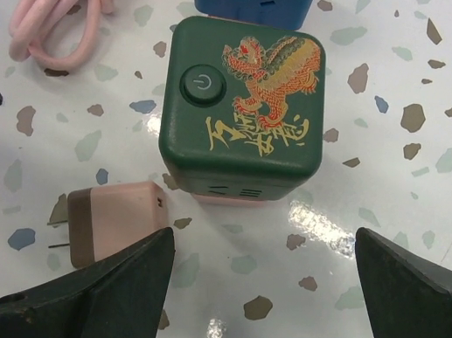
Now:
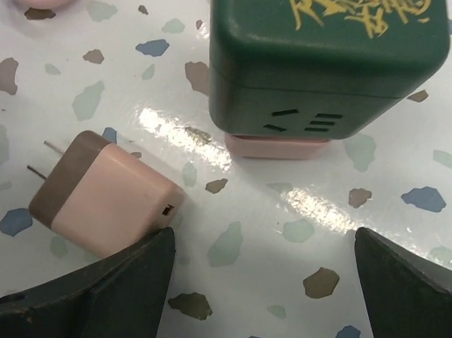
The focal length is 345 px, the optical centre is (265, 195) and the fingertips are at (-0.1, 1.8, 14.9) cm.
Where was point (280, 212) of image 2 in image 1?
[230, 248]
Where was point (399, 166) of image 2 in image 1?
[330, 218]
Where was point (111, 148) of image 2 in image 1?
[101, 188]
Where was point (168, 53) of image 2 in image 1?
[155, 112]
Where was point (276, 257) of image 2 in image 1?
[224, 284]
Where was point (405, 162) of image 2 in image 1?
[335, 215]
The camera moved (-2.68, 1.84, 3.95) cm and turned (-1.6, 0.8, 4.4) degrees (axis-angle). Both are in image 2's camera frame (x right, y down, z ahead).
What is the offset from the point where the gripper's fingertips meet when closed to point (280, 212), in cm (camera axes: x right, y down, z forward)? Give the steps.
Same point in image 1: (230, 248)
Lens distortion: small
Without the rotation = (230, 248) rotated by (1.6, -0.8, -4.4) degrees = (229, 241)
Shift in x = 229 - 280 = -51 px
Pixels from centre = 229 - 265 = -36 px
Depth = (focal length * move right - pixels from centre * move ahead) / shift = (345 * (-2.68) - (-36) * 3.95) / (-51) = (-924.6 - (-142.2)) / (-51) = -782.4 / (-51) = 15.3 cm
Right of the camera = (x - centre x) * depth / focal length = (280 - 265) * 15.3 / 345 = 0.7 cm
Down from the camera = (y - centre y) * depth / focal length = (212 - 195) * 15.3 / 345 = 0.8 cm
From the fingertips = (right, down, depth) - fingertips = (0.7, 0.8, 15.3) - (-0.1, 1.8, 14.9) = (0.8, -1.0, 0.4) cm
Between the fingers? maybe
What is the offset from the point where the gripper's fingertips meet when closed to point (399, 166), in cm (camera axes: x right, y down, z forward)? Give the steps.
Same point in image 1: (330, 218)
Lens distortion: small
Without the rotation = (330, 218) rotated by (1.6, -0.8, -4.4) degrees = (326, 203)
Shift in x = 326 - 399 = -73 px
Pixels from centre = 326 - 265 = 61 px
Depth = (focal length * move right - pixels from centre * move ahead) / shift = (345 * (-2.68) - 61 * 3.95) / (-73) = (-924.6 - 240.95) / (-73) = -1165.55 / (-73) = 16.0 cm
Right of the camera = (x - centre x) * depth / focal length = (399 - 265) * 16.0 / 345 = 6.2 cm
Down from the camera = (y - centre y) * depth / focal length = (166 - 195) * 16.0 / 345 = -1.3 cm
From the fingertips = (right, down, depth) - fingertips = (6.2, -1.3, 16.0) - (-0.1, 1.8, 14.9) = (6.3, -3.1, 1.1) cm
Between the fingers? no
